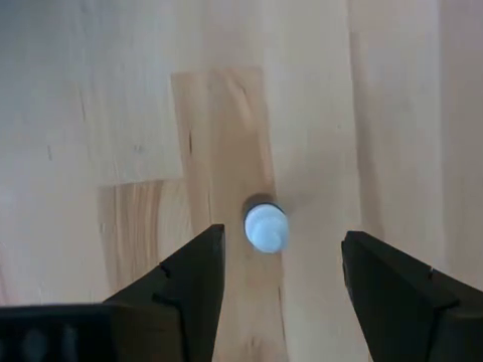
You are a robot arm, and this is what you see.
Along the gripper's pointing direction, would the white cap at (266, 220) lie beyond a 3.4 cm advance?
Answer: no
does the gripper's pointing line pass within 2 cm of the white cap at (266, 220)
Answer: yes
